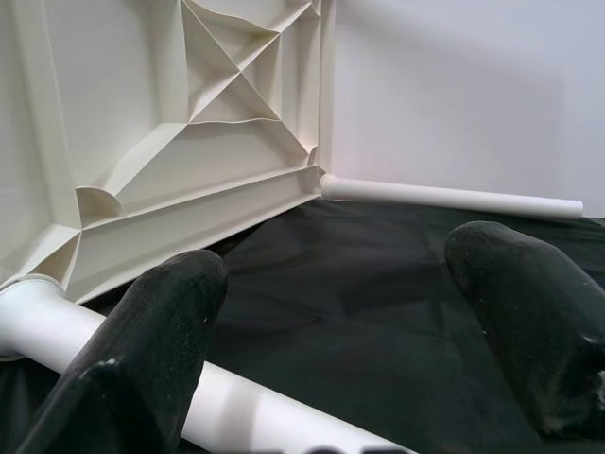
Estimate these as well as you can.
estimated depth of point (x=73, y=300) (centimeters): 25.4
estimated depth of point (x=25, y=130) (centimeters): 22.1
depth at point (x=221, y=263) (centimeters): 9.5
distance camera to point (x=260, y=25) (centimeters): 41.6
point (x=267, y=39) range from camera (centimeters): 42.3
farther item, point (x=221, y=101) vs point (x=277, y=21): point (x=277, y=21)
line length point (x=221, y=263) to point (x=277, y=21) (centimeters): 43.2
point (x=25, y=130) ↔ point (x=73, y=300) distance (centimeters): 11.0
